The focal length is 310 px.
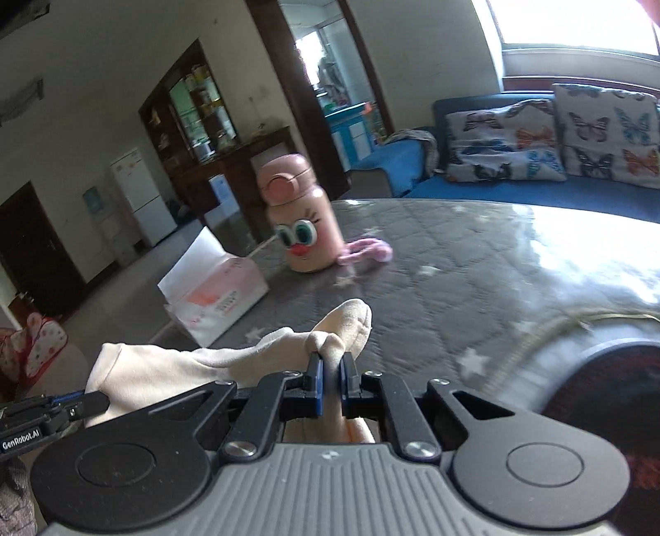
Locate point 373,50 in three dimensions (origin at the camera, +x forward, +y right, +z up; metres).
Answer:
(1.519, 0.280, 1.483)

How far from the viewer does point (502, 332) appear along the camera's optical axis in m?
0.226

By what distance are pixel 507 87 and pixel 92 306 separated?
474.7cm

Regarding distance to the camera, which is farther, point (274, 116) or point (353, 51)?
point (353, 51)

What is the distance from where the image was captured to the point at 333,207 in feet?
1.884

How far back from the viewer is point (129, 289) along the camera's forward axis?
301.8 cm

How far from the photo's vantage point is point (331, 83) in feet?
10.569

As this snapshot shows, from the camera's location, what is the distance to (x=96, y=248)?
3505 mm

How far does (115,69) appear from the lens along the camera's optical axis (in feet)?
8.903

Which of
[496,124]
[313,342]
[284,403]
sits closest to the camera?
[284,403]

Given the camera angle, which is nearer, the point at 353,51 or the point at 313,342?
the point at 313,342

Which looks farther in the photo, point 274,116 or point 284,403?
point 274,116

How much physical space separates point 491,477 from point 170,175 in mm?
4980

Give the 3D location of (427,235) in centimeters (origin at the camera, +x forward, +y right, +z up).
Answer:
(38.5, 12.7, 6.5)

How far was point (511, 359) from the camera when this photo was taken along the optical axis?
0.204 meters

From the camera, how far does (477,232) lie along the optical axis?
1.161ft

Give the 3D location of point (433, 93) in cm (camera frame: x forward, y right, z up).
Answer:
(151.2, 62.4, 115.0)

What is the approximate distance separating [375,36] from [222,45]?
5.163 feet

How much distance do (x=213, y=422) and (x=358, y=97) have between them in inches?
166.66

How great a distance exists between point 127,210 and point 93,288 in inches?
50.14

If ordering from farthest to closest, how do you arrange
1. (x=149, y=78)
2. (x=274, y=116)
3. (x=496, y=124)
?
(x=149, y=78)
(x=274, y=116)
(x=496, y=124)

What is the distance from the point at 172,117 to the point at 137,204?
1.328m

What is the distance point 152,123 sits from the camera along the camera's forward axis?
3.583m
